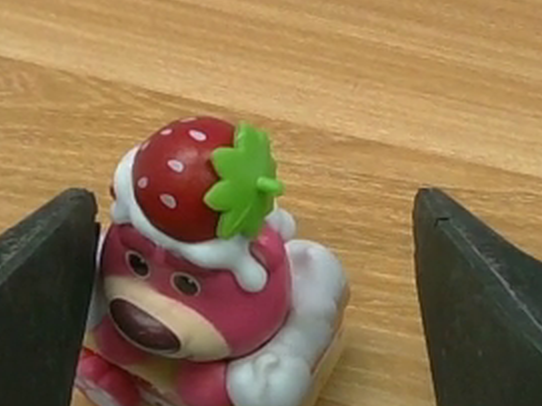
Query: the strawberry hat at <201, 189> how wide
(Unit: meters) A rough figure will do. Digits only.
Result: 0.03
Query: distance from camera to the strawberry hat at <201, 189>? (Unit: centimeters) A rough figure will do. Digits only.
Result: 13
